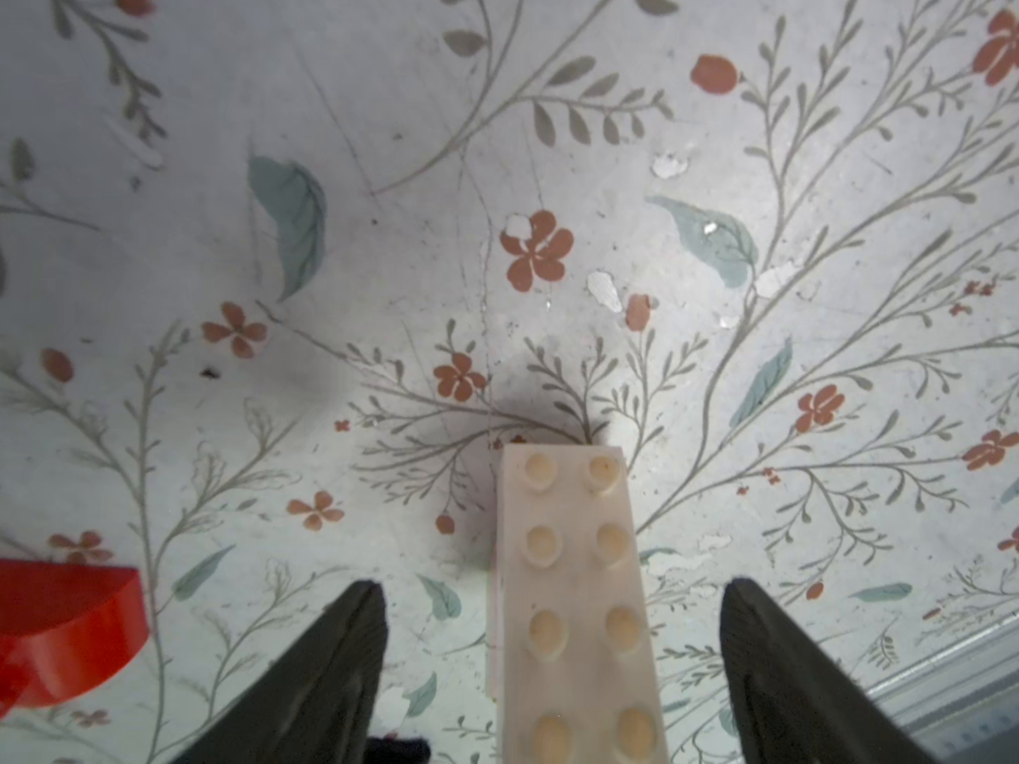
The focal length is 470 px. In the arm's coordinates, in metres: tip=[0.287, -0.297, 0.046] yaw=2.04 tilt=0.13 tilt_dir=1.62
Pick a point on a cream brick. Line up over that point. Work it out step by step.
Cream brick: at (571, 599)
Going straight down, the gripper lands at: (566, 606)
Gap right in the picture ≈ 0.002 m
Gap up in the picture ≈ -0.002 m
Picture right, in the arm's axes = (cos(yaw), sin(yaw)) = (cos(2.04), sin(2.04)) = (-0.452, 0.892)
Picture up, in the arm's axes = (-sin(yaw), cos(yaw)) = (-0.892, -0.452)
Move = gap right × picture right + gap up × picture up = 0.002 × (-0.452, 0.892) + (-0.002) × (-0.892, -0.452) = (0.001, 0.003) m
Goal = tip + move = (0.287, -0.297) + (0.001, 0.003) = (0.288, -0.294) m
Length of the move = √(0.001² + 0.003²) = 0.003 m
Lined up to begin with (within 0.02 m)? 0.003 < 0.02, so yes
